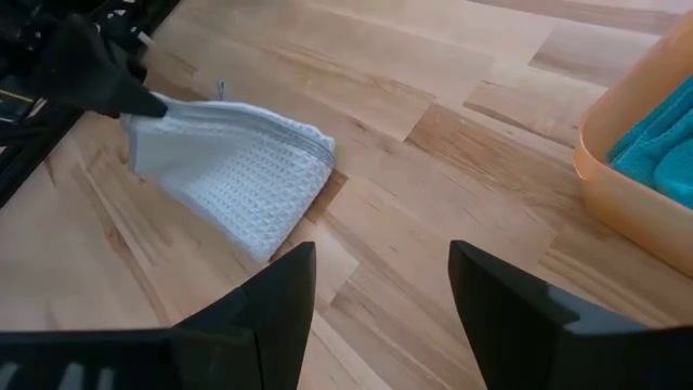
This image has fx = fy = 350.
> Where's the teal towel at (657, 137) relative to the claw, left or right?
The teal towel at (657, 137)? right.
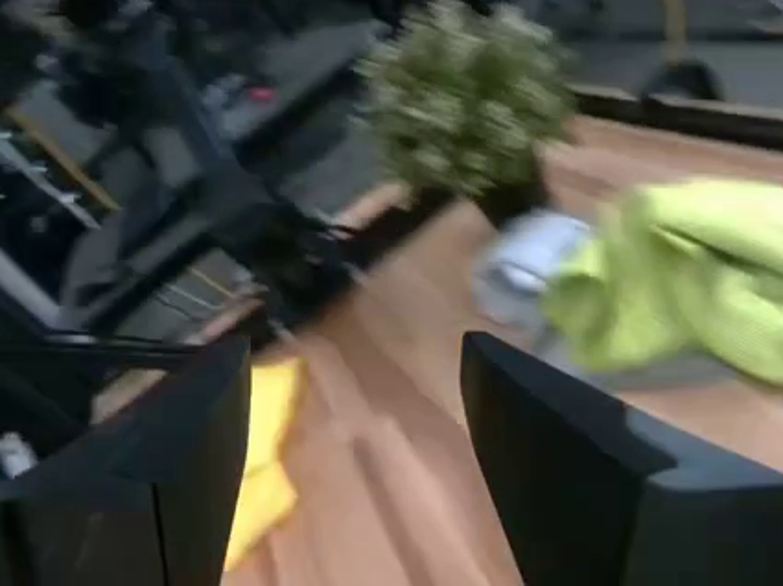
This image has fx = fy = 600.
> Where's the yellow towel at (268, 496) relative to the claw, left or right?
The yellow towel at (268, 496)? left.
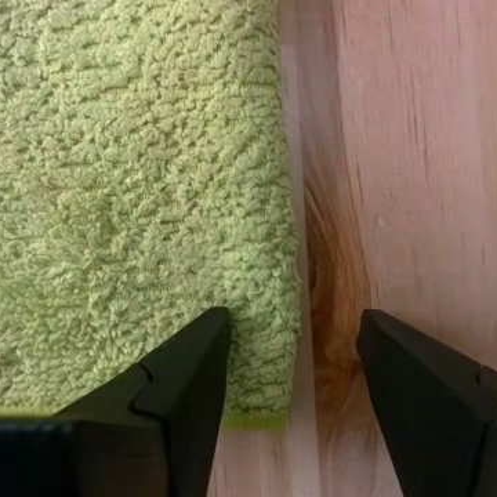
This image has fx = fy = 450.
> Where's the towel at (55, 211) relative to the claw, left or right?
The towel at (55, 211)? left.
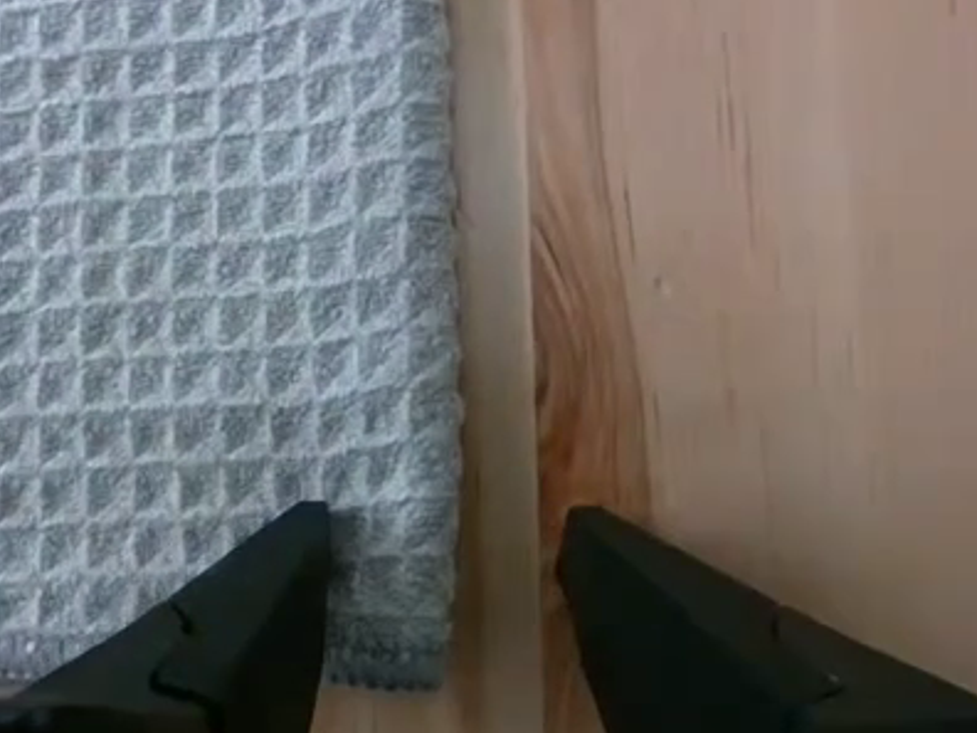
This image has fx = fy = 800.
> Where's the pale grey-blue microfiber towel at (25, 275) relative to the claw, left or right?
The pale grey-blue microfiber towel at (25, 275)? left.
